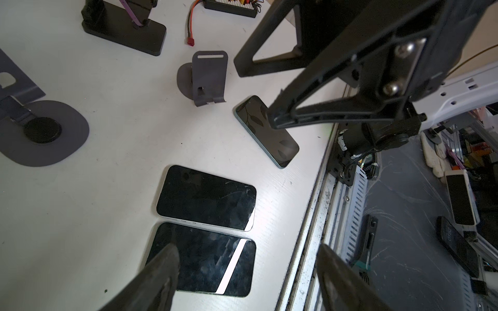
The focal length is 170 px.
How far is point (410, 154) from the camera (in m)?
0.539
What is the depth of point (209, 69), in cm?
27.5
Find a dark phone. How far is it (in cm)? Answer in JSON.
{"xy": [199, 197], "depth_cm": 26.0}
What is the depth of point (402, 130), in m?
0.301
